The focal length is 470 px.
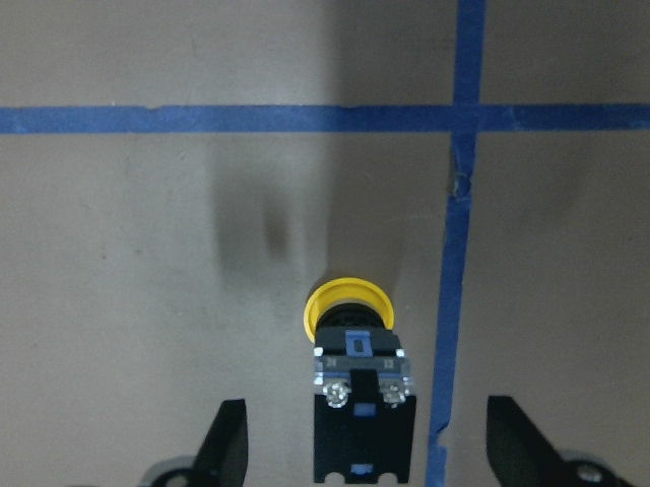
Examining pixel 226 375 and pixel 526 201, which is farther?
pixel 226 375

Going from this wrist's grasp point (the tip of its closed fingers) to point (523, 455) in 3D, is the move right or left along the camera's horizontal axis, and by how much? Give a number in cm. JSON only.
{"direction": "right", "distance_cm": 3.7}

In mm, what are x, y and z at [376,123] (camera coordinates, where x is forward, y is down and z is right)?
(180, -47, 18)

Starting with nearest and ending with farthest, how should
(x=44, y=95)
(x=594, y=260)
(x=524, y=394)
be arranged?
(x=44, y=95) → (x=594, y=260) → (x=524, y=394)

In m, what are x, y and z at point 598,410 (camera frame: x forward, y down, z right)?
(0.230, 0.081, 0.132)

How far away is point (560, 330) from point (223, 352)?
6.01 inches

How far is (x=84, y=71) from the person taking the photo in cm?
17.2

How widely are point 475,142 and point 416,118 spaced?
0.03 meters

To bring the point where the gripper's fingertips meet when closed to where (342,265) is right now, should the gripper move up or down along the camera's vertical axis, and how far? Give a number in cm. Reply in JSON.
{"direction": "up", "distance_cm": 4.9}

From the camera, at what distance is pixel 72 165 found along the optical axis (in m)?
0.18

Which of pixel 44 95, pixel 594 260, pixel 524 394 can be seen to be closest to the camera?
pixel 44 95

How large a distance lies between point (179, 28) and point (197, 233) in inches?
3.04

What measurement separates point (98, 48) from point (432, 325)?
0.17 metres

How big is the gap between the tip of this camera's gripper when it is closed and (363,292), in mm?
53

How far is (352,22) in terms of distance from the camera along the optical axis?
168mm

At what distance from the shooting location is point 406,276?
0.20m

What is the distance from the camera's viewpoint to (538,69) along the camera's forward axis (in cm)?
17.5

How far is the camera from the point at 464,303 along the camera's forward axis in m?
0.21

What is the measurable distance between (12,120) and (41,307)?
0.261 feet

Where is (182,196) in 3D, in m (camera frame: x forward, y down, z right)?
(0.189, -0.020, -0.058)

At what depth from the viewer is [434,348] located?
21.5 cm

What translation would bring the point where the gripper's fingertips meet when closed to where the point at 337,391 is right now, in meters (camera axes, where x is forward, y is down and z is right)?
(-0.025, -0.016, -0.010)

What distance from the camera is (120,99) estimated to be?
0.576ft

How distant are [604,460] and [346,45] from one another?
0.24 m

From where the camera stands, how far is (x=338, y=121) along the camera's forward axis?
18.0cm

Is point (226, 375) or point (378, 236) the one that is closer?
point (378, 236)
